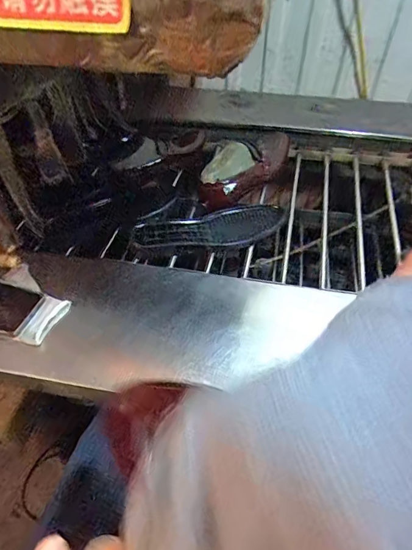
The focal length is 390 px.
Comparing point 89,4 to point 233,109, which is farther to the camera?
point 233,109

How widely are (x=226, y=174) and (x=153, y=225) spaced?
0.178 m

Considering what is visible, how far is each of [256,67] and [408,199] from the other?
541mm

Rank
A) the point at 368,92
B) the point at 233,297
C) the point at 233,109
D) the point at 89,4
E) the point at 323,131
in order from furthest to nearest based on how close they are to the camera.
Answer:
the point at 368,92
the point at 233,109
the point at 323,131
the point at 233,297
the point at 89,4

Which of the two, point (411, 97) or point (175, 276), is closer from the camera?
point (175, 276)

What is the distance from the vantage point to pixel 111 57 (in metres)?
0.374

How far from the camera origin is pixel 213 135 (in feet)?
3.029

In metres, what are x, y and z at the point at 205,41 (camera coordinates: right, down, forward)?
(-0.001, -0.211, 0.348)

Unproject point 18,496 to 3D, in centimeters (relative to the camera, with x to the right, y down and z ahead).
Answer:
(-50.6, 59.8, 104.3)

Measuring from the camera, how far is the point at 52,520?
1047mm

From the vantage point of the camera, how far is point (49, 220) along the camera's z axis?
0.703 m

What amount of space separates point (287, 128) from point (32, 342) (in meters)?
0.705

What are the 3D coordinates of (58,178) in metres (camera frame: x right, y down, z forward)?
(-0.274, -0.178, 0.715)

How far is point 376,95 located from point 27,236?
106.6cm

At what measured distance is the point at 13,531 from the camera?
3.411 feet

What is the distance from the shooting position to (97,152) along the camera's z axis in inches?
31.12

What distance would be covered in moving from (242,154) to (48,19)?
17.94 inches

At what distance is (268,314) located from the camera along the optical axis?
553mm

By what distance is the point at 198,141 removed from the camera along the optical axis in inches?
36.45

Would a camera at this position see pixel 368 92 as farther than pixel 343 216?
Yes

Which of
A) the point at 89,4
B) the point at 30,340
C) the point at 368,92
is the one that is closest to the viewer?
the point at 89,4

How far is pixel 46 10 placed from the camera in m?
0.356

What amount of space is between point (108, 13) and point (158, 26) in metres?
0.046
